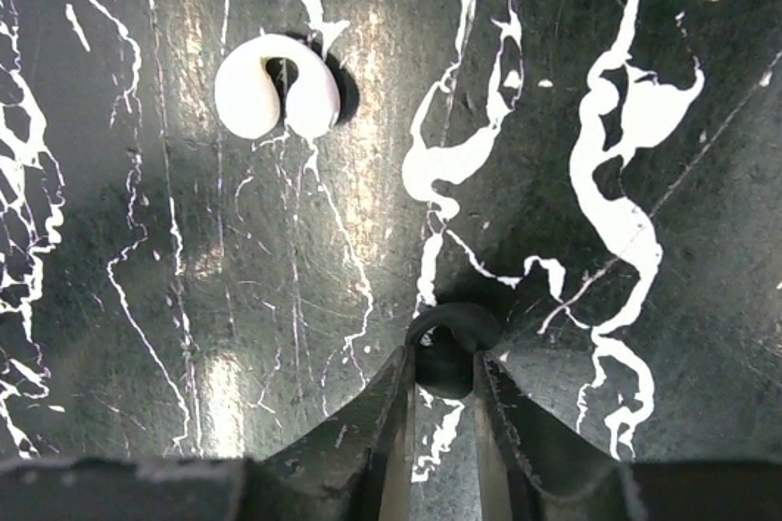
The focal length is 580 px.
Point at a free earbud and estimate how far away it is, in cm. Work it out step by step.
Position in the image: (246, 96)
Edges: (215, 85), (336, 87)
Apparent size = √((336 − 215)² + (87 − 85)²) = 121 px
Real size ≈ 2.7 cm
Distance = focal length × real size / apparent size = 580 × 2.7 / 121 = 12.9 cm
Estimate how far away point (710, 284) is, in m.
0.136
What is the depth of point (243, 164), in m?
0.151
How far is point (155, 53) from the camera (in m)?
0.143
